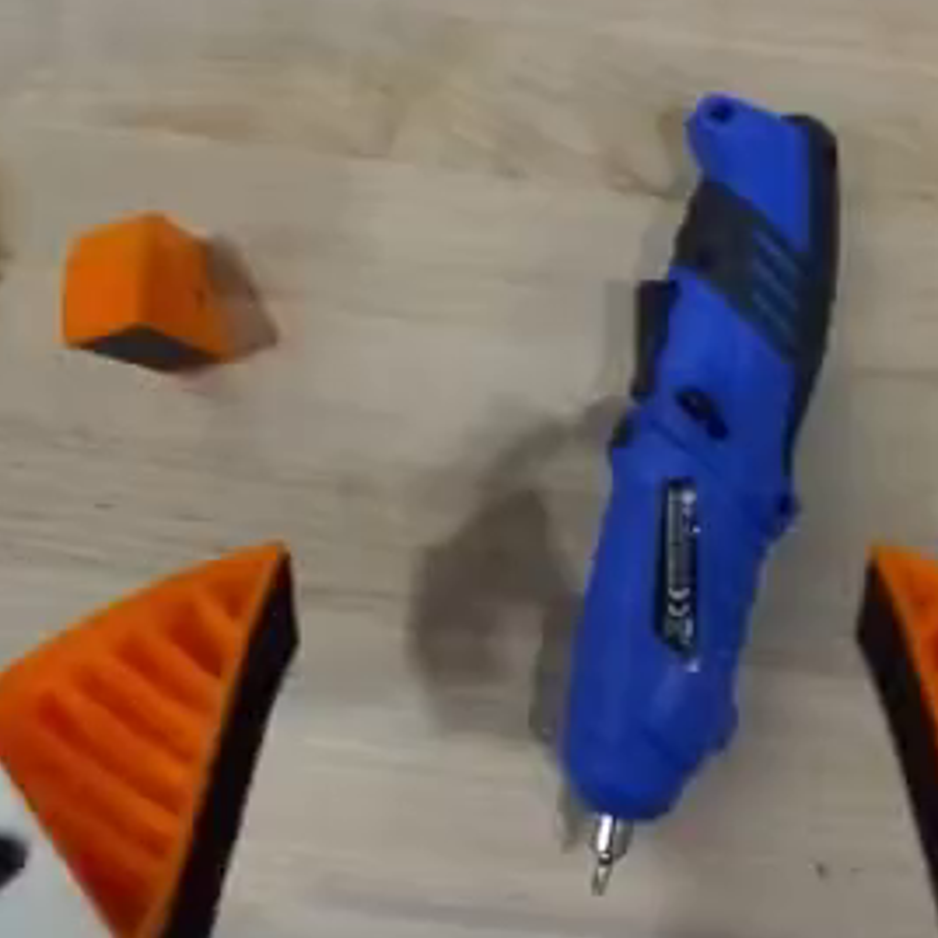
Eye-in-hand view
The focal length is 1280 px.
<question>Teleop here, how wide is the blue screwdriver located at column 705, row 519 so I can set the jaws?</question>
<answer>5.3 cm</answer>
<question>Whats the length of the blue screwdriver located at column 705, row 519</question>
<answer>20.2 cm</answer>
